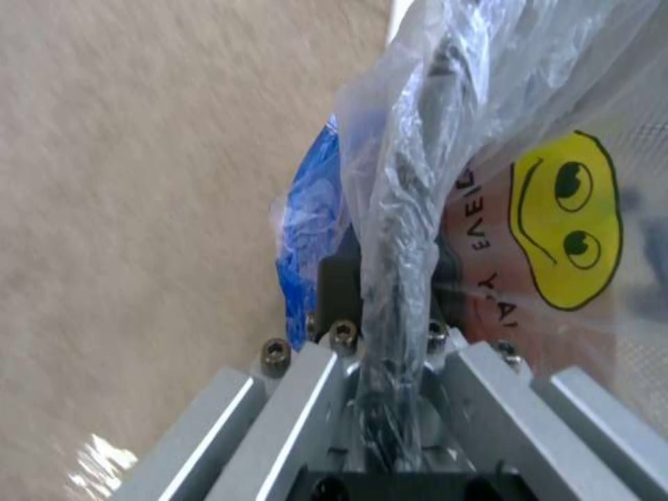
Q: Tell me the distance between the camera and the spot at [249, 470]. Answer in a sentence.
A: I'd say 6.1 cm.
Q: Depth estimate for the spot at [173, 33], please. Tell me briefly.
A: Roughly 34.8 cm.
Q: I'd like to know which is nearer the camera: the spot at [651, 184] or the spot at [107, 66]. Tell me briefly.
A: Looks like the spot at [651, 184].
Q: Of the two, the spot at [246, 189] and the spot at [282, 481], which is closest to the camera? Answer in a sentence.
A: The closer one is the spot at [282, 481].
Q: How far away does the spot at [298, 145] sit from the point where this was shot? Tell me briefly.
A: 36.8 cm.
